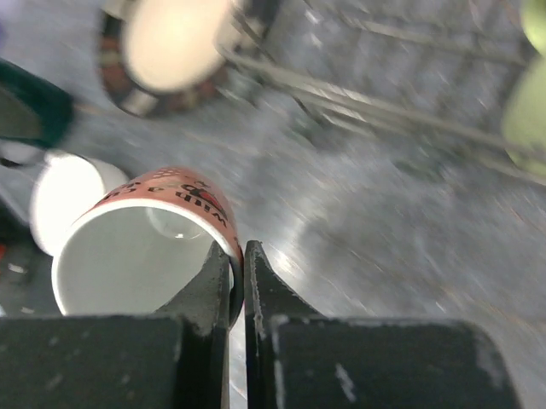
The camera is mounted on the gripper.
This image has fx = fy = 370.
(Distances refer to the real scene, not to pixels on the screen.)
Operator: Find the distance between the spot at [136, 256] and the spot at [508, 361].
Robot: 9.3in
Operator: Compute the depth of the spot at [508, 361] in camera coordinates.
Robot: 9.5in
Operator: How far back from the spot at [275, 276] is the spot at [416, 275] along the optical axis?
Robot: 6.5in
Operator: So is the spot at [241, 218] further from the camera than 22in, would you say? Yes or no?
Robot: no
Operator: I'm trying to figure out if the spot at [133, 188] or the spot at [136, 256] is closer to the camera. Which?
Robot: the spot at [133, 188]
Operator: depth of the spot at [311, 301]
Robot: 11.6in
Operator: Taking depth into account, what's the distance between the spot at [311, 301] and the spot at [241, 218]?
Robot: 3.7in
